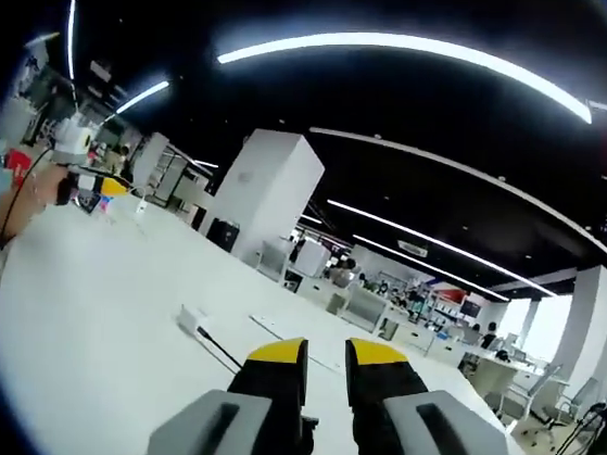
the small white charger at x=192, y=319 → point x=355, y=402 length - 1.1 feet.
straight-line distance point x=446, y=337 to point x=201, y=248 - 8.3 feet.
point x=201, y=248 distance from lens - 3.8 feet.
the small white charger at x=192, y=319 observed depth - 1.1 feet.
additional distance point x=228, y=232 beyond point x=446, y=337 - 3.6 feet.
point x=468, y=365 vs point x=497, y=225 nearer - Point x=468, y=365.
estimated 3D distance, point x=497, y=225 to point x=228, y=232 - 13.9 feet.
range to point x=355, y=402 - 0.2 feet.
